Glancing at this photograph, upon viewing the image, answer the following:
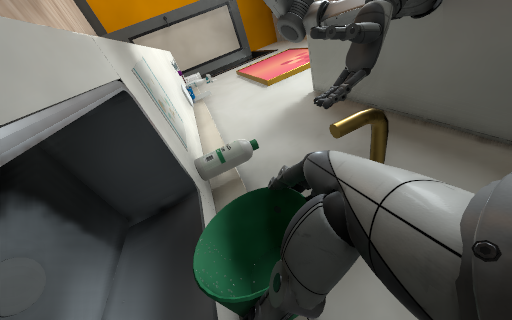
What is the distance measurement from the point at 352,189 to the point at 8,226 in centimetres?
34.9

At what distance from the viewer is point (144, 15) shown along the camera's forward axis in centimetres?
270.2

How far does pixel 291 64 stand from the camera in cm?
150.6

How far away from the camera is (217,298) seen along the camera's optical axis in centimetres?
12.2

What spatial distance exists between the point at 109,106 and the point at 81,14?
11.618ft

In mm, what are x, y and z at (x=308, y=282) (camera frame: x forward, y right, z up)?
(82, 24, -55)

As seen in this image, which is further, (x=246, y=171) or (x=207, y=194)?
(x=246, y=171)

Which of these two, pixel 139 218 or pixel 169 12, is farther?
pixel 169 12

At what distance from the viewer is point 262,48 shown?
332.5cm

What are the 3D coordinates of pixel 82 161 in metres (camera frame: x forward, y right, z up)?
(0.312, -0.296, -0.003)

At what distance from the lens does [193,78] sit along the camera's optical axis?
7.128 feet

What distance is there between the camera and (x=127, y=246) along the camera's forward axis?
1.129 ft

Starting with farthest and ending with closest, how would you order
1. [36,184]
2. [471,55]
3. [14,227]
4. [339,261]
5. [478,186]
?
1. [471,55]
2. [478,186]
3. [36,184]
4. [14,227]
5. [339,261]

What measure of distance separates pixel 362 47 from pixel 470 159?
1.152ft

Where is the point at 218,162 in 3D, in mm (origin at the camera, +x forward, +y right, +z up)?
(512, -105, -7)

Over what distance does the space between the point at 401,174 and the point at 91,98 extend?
256 millimetres

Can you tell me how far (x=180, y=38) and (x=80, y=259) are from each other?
11.471 feet

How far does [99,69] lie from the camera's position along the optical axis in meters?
0.233

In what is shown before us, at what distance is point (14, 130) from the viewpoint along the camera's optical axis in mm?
100

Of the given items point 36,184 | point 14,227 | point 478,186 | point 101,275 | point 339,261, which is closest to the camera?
point 339,261

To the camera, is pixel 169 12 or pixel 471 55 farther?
pixel 169 12

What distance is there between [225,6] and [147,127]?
3531mm

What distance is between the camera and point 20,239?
0.690 ft
